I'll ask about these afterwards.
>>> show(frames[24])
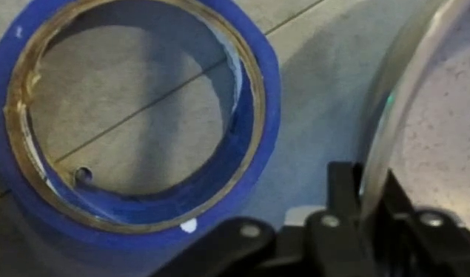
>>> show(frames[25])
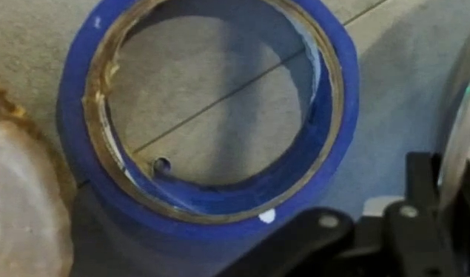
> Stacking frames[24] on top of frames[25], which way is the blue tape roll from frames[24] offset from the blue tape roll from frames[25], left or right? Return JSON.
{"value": "left"}
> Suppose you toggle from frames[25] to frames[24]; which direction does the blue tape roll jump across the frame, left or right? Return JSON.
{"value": "left"}
